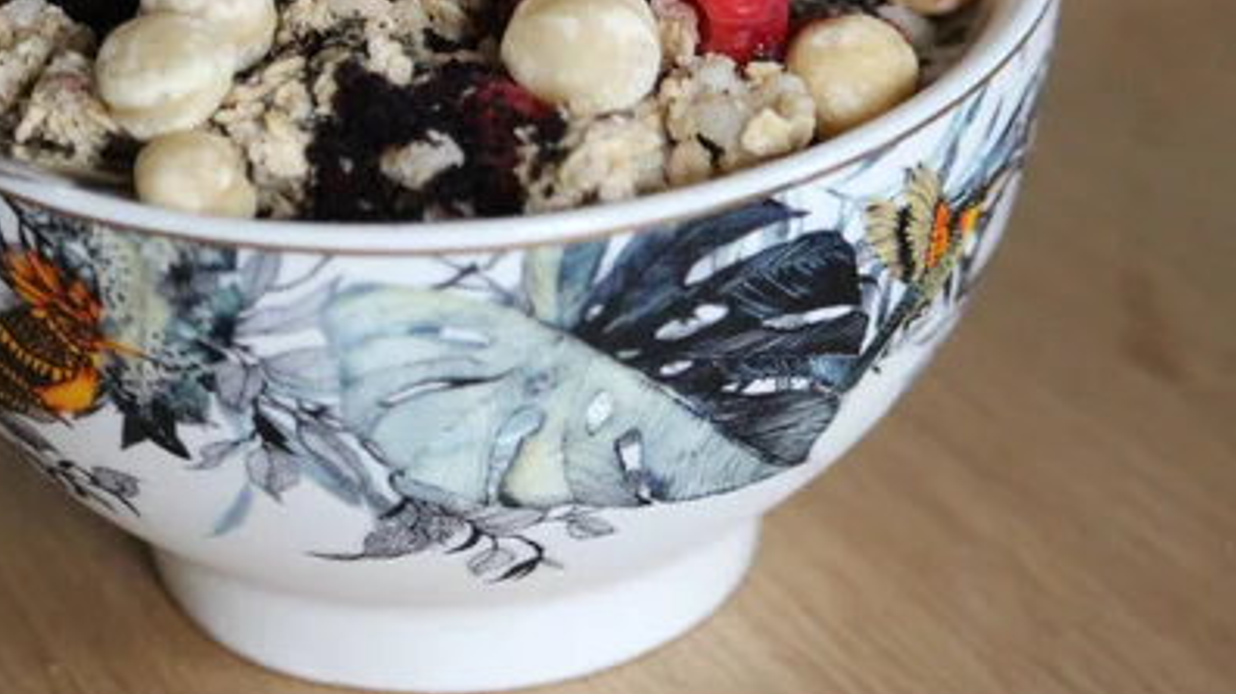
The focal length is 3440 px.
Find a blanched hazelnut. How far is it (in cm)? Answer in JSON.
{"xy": [583, 45], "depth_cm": 30.7}
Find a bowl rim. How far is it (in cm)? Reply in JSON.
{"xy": [586, 216], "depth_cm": 29.3}
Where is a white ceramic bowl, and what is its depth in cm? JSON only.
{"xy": [456, 347], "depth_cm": 29.8}
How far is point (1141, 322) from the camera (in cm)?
38.4
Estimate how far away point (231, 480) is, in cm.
31.3
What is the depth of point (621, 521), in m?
0.316
